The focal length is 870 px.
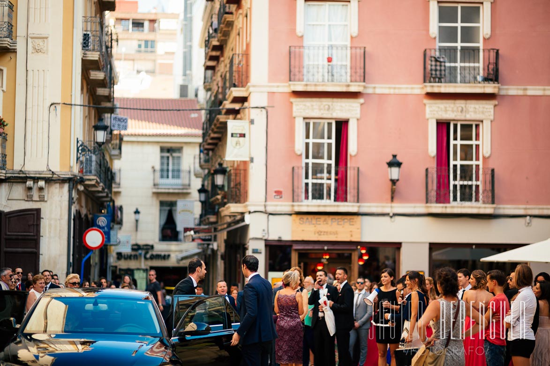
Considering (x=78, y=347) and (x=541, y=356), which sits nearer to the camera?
(x=78, y=347)

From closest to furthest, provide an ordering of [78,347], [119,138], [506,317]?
1. [78,347]
2. [506,317]
3. [119,138]

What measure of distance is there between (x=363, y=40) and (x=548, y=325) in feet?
50.1

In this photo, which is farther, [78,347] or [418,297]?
[418,297]

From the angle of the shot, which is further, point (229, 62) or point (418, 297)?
point (229, 62)

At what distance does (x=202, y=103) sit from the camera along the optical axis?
6016 centimetres

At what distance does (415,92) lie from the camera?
85.9 ft

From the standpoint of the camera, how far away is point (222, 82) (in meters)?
35.2

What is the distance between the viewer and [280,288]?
1659 cm

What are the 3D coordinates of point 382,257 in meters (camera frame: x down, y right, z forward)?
(2.25, 3.25, 26.19)

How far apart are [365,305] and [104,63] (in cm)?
1620

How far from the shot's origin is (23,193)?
23422mm

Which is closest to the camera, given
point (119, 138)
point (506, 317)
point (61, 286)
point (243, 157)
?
point (506, 317)

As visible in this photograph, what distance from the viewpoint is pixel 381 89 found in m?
26.1

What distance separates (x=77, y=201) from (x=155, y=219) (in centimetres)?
3041

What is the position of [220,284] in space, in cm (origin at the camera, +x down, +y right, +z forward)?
(187, -101, 1589)

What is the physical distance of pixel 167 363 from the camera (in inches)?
350

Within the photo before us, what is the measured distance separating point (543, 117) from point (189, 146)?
111 ft

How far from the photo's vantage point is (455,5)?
87.5 ft

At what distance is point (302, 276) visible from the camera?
1752 centimetres

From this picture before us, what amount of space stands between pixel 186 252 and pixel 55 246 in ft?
99.1

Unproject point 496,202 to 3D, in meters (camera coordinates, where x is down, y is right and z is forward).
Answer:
(0.60, 6.66, 26.02)

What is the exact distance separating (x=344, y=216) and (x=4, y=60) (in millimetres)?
10609
